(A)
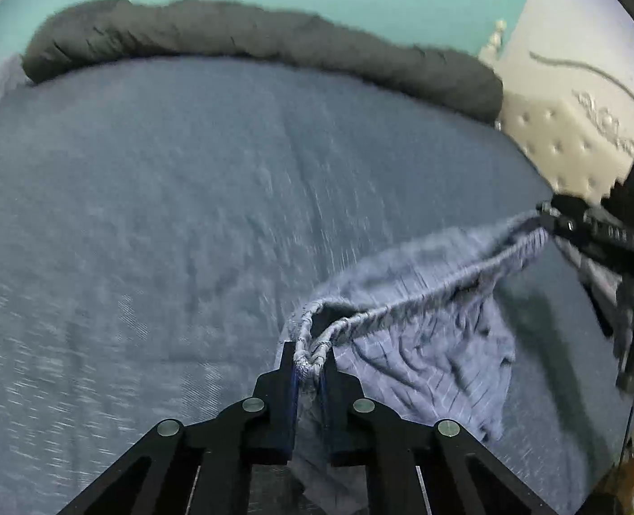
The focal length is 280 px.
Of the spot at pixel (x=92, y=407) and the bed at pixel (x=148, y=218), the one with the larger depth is the bed at pixel (x=148, y=218).
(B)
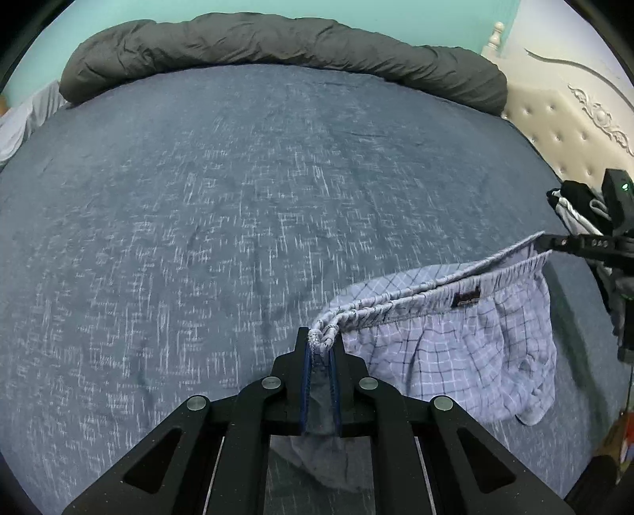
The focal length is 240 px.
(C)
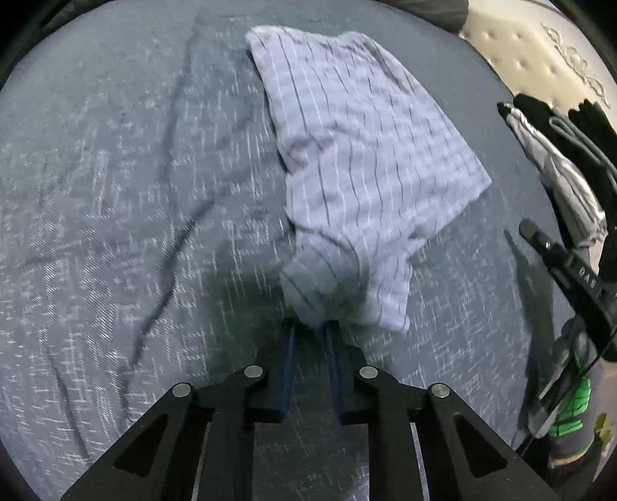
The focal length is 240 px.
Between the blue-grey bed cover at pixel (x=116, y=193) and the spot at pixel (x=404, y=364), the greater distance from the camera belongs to the spot at pixel (x=404, y=364).
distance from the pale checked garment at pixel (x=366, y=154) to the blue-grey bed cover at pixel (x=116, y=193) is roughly 0.139 metres
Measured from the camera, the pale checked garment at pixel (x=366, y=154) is 0.127 metres away.
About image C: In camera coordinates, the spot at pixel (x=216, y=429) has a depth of 0.044 metres.
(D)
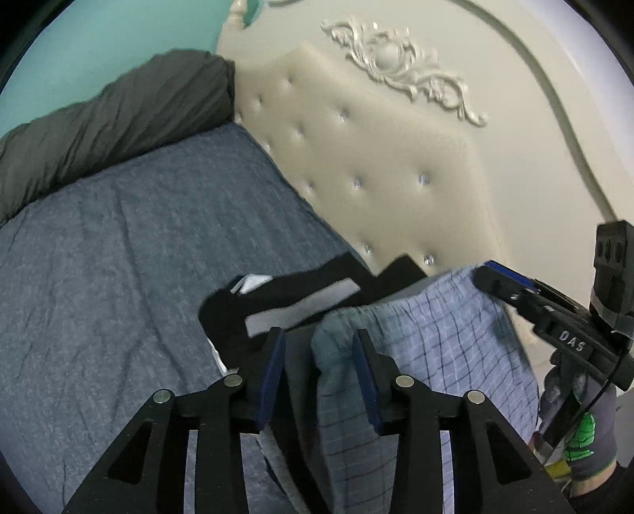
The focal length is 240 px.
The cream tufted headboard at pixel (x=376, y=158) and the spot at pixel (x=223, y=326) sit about 0.344 metres from each other.
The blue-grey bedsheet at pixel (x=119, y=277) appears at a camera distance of 0.300 metres.
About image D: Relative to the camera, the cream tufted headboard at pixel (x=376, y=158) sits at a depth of 0.373 metres.
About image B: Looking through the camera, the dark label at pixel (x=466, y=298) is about 0.195 metres away.
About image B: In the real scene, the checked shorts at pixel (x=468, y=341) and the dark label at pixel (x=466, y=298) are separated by 0.040 metres, point to point.
